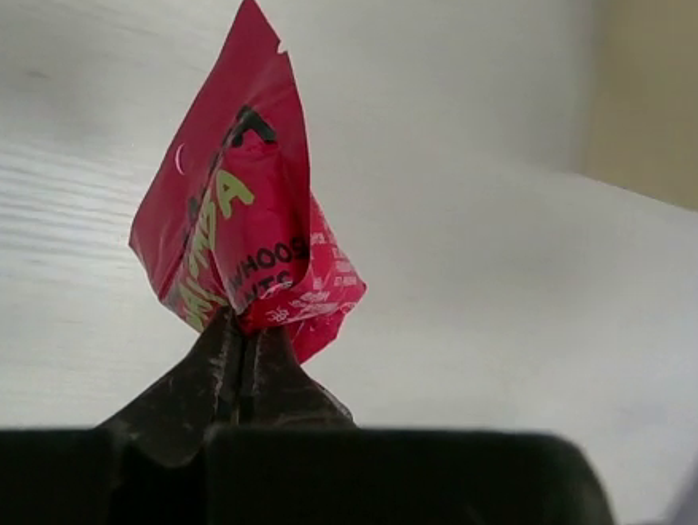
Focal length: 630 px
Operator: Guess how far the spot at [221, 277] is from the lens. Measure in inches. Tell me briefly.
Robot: The spot at [221, 277] lies at roughly 4.9 inches from the camera.
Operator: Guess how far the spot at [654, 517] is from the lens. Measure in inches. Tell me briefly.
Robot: The spot at [654, 517] lies at roughly 27.0 inches from the camera.
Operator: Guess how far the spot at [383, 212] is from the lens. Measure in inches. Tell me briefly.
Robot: The spot at [383, 212] lies at roughly 11.8 inches from the camera.
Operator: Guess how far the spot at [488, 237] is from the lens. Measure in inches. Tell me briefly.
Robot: The spot at [488, 237] lies at roughly 13.8 inches from the camera.
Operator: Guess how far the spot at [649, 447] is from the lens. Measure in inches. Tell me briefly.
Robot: The spot at [649, 447] lies at roughly 23.6 inches from the camera.
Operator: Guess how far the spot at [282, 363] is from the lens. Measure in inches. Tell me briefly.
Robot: The spot at [282, 363] lies at roughly 4.2 inches from the camera.
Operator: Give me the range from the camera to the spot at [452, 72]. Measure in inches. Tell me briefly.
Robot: The estimated depth of the spot at [452, 72] from the camera is 11.3 inches.
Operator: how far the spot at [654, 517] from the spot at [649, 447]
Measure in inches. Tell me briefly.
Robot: Measured in 3D, the distance from the spot at [654, 517] to the spot at [649, 447] is 5.4 inches.
